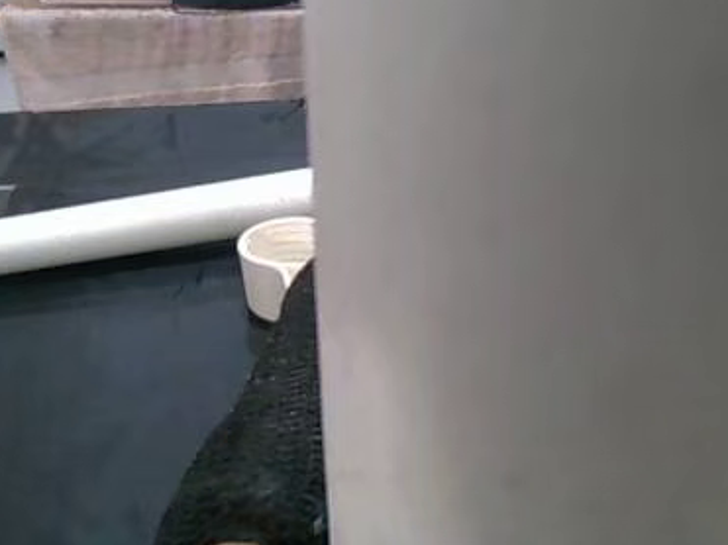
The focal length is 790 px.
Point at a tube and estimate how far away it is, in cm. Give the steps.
Location: (201, 212)
Endpoints: (60, 208), (70, 264)
Span in the image = √((70 − 60)² + (264 − 208)²) = 57 px
Actual span ≈ 3.2 cm
Distance from the camera = focal length × actual span / span in the image = 790 × 3.2 / 57 = 44.4 cm
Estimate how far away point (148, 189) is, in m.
0.516
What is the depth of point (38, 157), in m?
0.571
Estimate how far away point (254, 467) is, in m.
0.066
